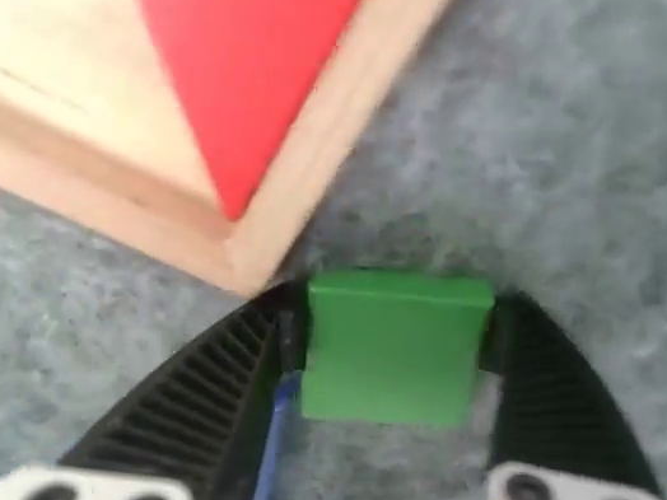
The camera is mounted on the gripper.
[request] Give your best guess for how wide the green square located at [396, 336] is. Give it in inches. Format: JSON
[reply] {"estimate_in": 1.3}
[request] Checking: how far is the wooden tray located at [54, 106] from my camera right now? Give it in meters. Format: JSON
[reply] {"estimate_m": 0.101}
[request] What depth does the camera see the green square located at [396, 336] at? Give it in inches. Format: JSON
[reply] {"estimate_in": 4.5}
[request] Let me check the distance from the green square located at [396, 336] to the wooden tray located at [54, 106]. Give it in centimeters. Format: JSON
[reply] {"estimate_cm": 7.6}
